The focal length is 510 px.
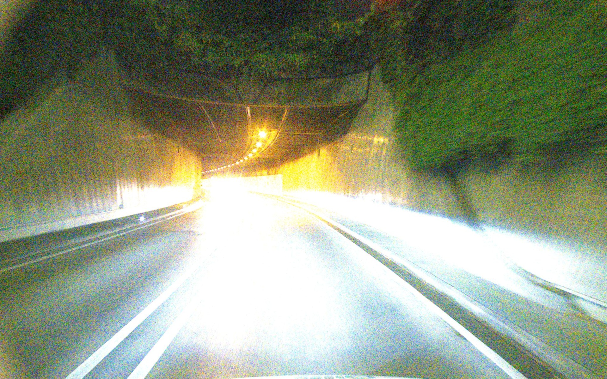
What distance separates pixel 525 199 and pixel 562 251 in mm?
1208

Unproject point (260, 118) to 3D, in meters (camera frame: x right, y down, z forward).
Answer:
(-2.63, -3.52, 27.83)

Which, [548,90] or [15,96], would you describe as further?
[15,96]

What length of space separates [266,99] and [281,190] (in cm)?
3930

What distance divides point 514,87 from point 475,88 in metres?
1.51

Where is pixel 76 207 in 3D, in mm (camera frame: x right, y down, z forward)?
(-6896, 606, 15142)

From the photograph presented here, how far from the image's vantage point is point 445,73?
10.3 m

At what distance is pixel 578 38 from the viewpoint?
5228 mm

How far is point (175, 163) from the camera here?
105 ft

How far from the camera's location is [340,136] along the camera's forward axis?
88.9 ft

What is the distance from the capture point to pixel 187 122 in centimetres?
3044

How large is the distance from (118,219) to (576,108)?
56.3 feet

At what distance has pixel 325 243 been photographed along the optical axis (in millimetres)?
14226

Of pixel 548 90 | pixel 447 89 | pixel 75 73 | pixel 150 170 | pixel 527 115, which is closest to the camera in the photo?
pixel 548 90

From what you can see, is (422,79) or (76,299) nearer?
(76,299)

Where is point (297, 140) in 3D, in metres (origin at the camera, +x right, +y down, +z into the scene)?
(-0.85, -3.32, 38.59)

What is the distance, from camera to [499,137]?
700 cm

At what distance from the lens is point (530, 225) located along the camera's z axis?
278 inches

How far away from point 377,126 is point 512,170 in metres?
10.6

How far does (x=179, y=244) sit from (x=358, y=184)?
9814mm

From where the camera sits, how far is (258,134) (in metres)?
35.9

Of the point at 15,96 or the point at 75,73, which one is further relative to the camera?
the point at 75,73

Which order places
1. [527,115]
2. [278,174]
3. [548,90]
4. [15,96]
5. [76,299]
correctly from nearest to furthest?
[548,90], [527,115], [76,299], [15,96], [278,174]
